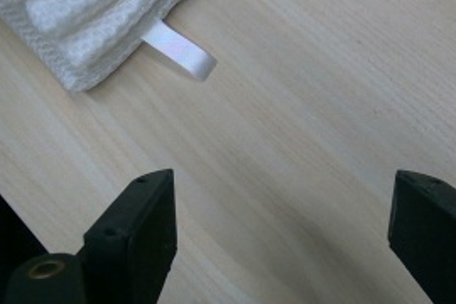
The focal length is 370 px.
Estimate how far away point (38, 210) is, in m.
0.154
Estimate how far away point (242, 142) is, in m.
0.144
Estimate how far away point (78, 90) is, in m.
0.157
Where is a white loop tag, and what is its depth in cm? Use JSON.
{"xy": [171, 43], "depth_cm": 15.0}
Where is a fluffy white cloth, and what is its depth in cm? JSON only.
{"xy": [83, 14], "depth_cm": 15.9}
